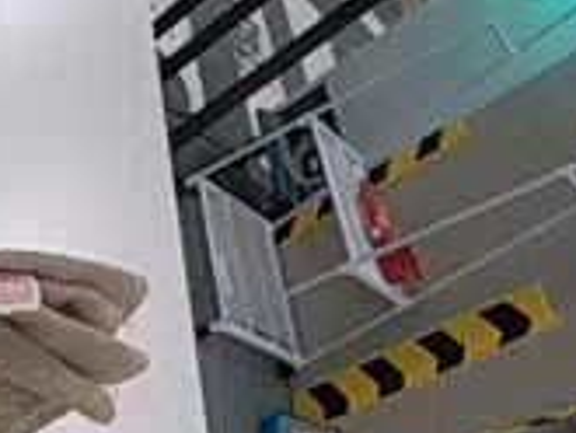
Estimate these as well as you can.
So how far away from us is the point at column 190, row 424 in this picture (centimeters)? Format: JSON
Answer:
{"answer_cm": 49.1}
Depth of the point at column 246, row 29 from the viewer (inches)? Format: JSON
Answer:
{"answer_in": 147.4}
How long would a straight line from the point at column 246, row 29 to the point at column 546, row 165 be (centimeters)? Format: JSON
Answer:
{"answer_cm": 196.4}
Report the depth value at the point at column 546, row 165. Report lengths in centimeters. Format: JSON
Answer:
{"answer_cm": 218.4}
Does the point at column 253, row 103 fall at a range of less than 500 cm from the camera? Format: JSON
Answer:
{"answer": true}
